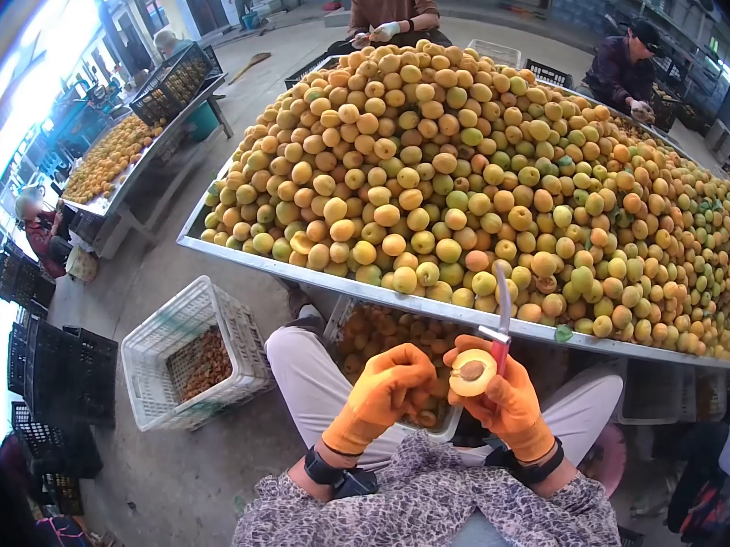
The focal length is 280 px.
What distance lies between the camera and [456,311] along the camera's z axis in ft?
1.460

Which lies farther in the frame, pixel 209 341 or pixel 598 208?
pixel 209 341

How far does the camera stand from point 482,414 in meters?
0.263

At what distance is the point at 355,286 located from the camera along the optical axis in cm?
50.0

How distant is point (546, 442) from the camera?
23.5 cm

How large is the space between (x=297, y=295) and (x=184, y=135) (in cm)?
142.0

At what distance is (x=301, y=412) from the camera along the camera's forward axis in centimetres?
43.3

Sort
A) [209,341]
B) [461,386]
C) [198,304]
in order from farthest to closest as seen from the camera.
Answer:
1. [209,341]
2. [198,304]
3. [461,386]

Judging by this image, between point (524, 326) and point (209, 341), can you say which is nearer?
point (524, 326)

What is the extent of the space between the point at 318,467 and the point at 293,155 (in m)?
0.542

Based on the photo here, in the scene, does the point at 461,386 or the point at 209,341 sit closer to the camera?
the point at 461,386

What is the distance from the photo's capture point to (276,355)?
475 mm

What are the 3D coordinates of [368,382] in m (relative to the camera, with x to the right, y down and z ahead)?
(0.003, 0.114, 0.279)

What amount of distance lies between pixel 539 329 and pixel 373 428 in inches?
12.88

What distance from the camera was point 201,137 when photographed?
132.6 centimetres

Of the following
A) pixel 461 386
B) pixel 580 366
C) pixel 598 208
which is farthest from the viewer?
pixel 580 366

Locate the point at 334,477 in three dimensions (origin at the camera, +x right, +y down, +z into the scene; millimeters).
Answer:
(-41, 248, 273)

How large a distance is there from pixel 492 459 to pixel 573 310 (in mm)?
328

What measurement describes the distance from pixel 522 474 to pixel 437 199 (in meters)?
0.506

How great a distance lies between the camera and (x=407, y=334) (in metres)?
0.709

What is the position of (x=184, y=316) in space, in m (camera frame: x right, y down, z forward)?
(-0.628, 0.147, 0.813)

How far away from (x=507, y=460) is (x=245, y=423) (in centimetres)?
84.5

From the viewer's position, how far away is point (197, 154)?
131.6 cm
